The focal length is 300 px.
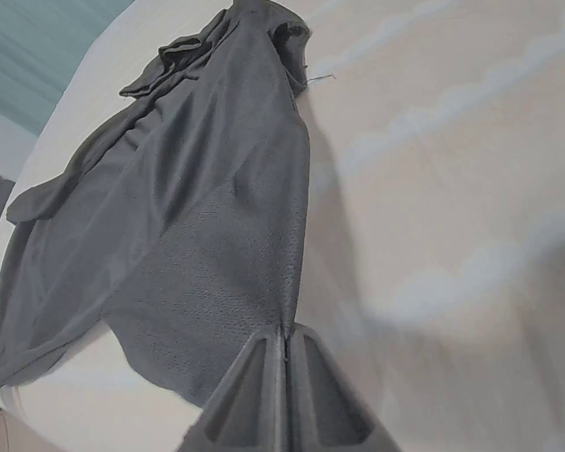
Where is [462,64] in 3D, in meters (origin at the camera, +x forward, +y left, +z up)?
(0.129, -0.097, 0.082)

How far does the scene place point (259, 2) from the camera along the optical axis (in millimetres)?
214

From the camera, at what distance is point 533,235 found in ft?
0.31

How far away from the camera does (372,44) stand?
0.17m

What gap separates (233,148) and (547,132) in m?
0.17

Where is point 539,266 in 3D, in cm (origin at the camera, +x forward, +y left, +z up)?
(9.1, -9.5, -1.8)

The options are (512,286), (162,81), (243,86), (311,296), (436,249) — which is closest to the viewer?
(512,286)

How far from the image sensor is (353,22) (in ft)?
0.60

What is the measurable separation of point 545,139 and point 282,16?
0.20 m

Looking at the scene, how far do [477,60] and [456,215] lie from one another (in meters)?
0.09

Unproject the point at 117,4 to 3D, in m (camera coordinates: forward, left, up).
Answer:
(1.198, 0.906, 1.162)

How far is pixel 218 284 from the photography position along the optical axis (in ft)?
0.44

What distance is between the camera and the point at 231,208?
14.6cm

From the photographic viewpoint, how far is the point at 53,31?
1.25 m

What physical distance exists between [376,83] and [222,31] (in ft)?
0.60

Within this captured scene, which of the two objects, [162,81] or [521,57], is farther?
[162,81]

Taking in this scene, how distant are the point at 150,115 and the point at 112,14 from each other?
1.61 m

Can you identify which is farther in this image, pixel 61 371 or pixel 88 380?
pixel 61 371

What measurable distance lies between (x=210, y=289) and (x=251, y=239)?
0.097 ft

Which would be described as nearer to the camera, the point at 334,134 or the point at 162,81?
the point at 334,134

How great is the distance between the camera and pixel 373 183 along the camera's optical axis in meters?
0.14

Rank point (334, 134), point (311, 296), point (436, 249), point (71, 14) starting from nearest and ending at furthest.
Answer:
point (436, 249)
point (311, 296)
point (334, 134)
point (71, 14)

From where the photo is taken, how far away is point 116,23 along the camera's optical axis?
96.3 centimetres
